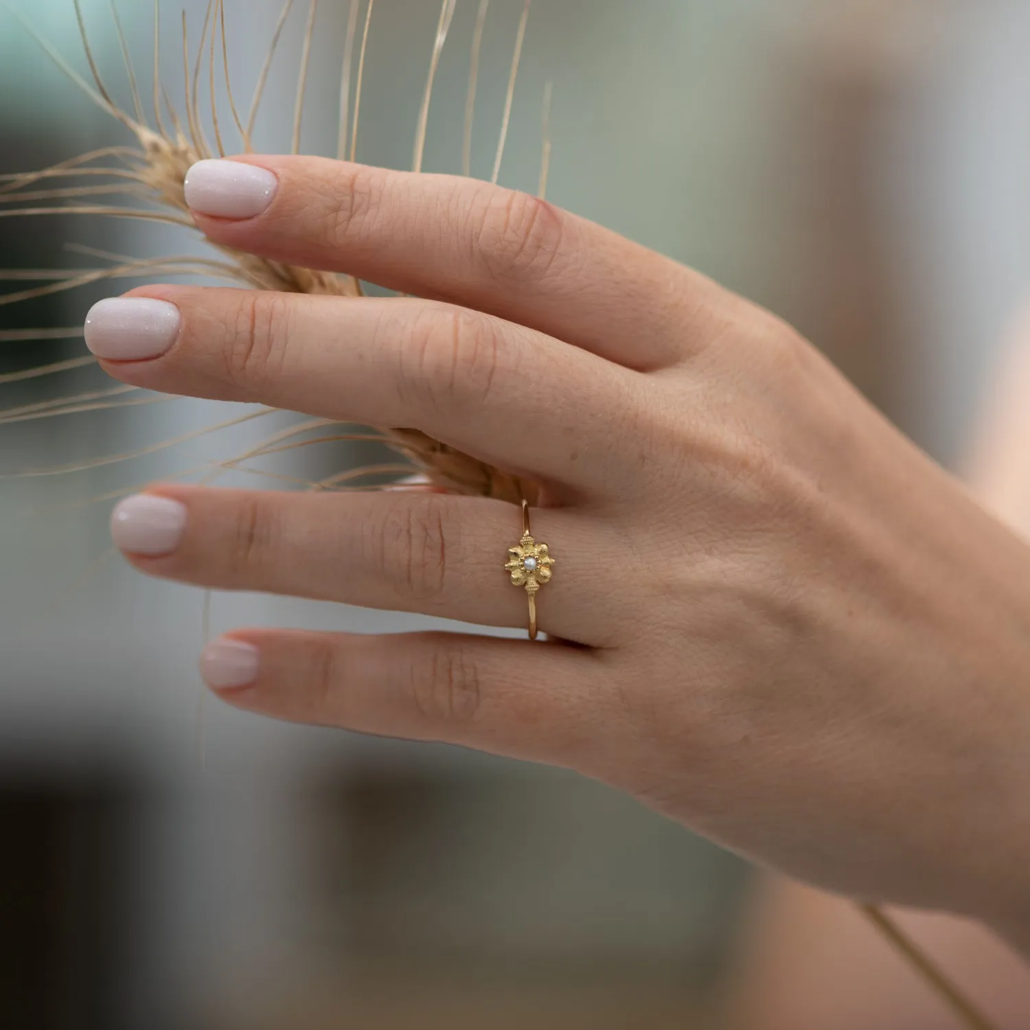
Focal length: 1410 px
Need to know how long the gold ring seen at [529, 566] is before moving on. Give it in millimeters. 19 mm
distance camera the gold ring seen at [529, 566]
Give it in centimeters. 19.2 cm
